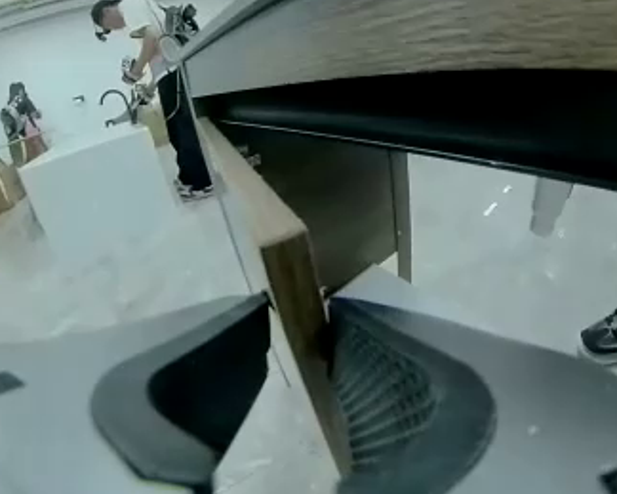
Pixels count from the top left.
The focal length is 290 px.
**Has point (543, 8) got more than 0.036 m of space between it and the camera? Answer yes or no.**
Yes.

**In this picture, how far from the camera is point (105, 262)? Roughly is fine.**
Approx. 1.4 m.

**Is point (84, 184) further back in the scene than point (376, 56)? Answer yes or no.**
Yes.

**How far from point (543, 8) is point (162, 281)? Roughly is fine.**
Approx. 1.4 m.

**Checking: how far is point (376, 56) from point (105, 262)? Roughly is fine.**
Approx. 1.7 m.

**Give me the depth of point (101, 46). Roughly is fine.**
Approx. 2.8 m.

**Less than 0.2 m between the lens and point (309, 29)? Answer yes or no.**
Yes.

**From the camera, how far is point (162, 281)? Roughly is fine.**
Approx. 1.2 m.

